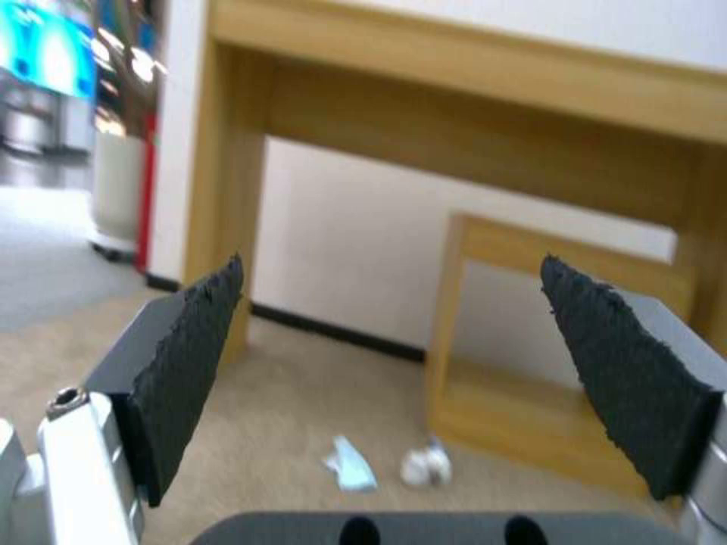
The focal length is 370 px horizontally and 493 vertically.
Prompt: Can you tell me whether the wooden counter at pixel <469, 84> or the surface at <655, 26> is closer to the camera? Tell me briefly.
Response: Looks like the wooden counter at pixel <469, 84>.

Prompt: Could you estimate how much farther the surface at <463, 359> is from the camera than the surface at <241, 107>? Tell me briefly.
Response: 1.1 feet behind.

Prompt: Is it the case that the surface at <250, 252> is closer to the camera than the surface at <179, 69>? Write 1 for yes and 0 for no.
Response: 1

